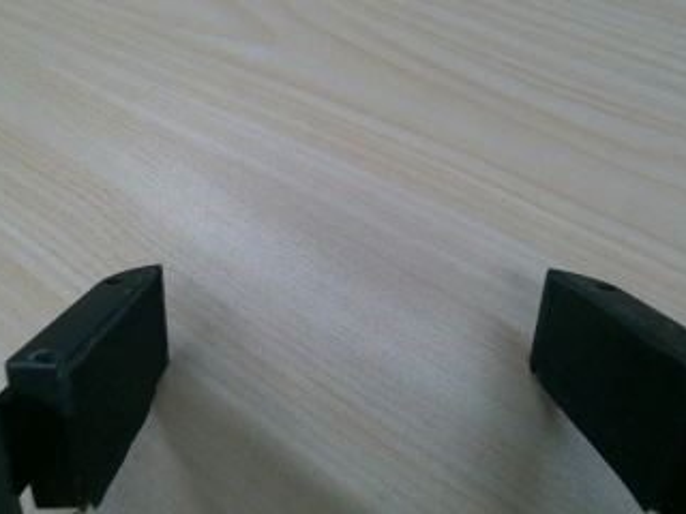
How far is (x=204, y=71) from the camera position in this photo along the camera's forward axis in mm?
145

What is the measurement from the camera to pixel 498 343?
0.362 ft

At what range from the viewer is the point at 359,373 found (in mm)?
104

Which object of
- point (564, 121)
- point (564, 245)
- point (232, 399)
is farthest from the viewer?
point (564, 121)

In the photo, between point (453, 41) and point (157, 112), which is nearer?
point (157, 112)

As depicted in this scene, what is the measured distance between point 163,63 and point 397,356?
4.61 inches

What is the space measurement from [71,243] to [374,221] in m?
0.078

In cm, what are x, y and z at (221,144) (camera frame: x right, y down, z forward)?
(-3.5, -3.2, 13.1)

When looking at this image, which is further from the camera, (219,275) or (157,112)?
(157,112)

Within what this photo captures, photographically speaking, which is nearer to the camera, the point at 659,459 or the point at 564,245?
the point at 659,459

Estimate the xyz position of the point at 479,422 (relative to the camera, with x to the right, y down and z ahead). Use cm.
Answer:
(2.9, 3.5, 10.1)

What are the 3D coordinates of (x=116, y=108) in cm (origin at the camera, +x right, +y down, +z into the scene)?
(-6.8, -4.5, 13.5)

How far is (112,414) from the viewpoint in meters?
0.066

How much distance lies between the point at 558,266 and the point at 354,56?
9.0 centimetres

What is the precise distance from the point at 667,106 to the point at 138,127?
160mm

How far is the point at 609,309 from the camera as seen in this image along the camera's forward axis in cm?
7.5

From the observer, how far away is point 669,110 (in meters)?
0.150

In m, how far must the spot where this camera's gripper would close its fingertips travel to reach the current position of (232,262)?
0.027

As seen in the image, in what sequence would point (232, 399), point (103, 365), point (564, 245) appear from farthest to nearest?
point (564, 245) > point (232, 399) > point (103, 365)

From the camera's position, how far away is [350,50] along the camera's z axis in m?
0.154

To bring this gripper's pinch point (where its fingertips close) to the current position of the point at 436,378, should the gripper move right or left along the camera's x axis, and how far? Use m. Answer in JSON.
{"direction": "right", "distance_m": 0.021}

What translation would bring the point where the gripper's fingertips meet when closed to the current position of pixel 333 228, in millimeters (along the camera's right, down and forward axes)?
(-2, -14, 8)

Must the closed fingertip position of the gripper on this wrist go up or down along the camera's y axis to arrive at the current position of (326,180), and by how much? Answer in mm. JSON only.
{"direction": "up", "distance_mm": 27}

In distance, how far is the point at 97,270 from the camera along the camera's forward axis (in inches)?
4.34

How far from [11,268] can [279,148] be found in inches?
3.00

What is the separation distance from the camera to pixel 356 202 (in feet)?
0.412
